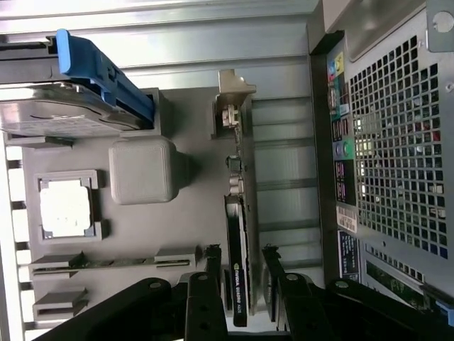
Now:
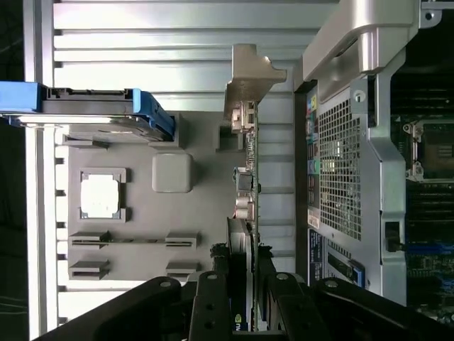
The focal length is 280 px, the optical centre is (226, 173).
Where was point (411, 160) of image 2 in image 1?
out of view
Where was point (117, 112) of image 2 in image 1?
[39, 77]
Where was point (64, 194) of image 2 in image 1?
[24, 206]
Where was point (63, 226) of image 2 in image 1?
[25, 247]
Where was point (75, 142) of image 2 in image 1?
[23, 140]
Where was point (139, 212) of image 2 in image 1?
[119, 224]
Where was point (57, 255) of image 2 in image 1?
[20, 284]
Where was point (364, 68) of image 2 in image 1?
out of view
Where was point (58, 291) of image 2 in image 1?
[25, 330]
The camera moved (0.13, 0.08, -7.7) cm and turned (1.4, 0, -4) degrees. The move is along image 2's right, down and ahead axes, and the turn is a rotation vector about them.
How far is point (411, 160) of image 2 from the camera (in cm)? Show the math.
In image 1: out of view, so can't triangulate
Estimated depth: about 32.7 cm
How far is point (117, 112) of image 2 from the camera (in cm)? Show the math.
In image 1: (39, 77)
Lens distortion: small
Corrected for the turn = (39, 77) rotated by (-1.4, 0, 4) degrees = (47, 72)
Disparity in x = 47 - 117 = -70 px
Pixels from centre = 47 - 226 = -179 px
Depth = (focal length * move right - pixels from centre * move ahead) / disparity = (280 * 0.13 - (-179) * (-7.7)) / (-70) = (36.4 - 1378.3) / (-70) = -1341.9 / (-70) = 19.2 cm
